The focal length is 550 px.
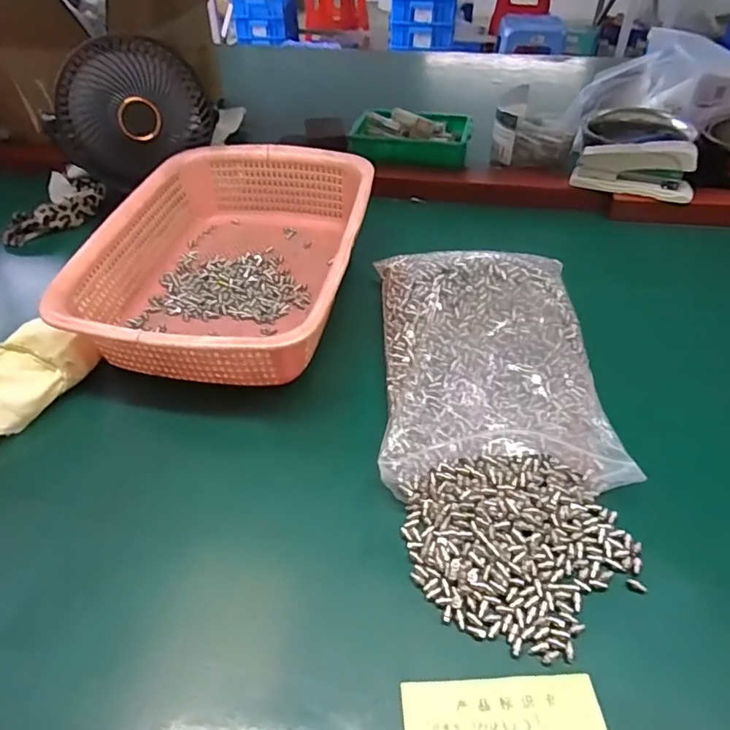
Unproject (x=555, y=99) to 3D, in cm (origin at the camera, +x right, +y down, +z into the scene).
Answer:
(24.5, -34.1, 71.0)

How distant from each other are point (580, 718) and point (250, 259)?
466 mm

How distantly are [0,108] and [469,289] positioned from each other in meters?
0.70

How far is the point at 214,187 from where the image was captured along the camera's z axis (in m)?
0.61

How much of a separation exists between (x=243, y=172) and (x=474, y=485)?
0.43 meters

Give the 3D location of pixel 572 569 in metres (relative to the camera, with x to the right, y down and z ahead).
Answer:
(0.122, 0.120, 0.324)

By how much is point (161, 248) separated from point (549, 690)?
497mm

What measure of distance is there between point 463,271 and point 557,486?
0.630 feet

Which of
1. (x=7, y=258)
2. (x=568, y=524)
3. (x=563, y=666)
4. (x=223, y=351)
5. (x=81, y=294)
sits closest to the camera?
(x=563, y=666)

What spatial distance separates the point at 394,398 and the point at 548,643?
0.604 feet

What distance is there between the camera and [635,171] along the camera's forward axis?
0.61 meters

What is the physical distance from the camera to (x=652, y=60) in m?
0.71

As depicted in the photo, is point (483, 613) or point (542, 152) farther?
point (542, 152)

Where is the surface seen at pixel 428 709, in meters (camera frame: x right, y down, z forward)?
(0.031, 0.170, 0.273)

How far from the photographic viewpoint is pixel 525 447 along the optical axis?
373 mm

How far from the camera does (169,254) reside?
567 mm

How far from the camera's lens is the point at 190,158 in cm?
58.2

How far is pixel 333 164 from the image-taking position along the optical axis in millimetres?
556

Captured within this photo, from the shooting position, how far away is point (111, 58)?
559 mm

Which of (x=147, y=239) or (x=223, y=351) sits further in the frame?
(x=147, y=239)

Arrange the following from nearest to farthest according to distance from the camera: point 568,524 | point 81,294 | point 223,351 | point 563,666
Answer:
point 563,666 < point 568,524 < point 223,351 < point 81,294

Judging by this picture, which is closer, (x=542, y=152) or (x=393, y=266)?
(x=393, y=266)

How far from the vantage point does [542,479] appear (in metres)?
0.36
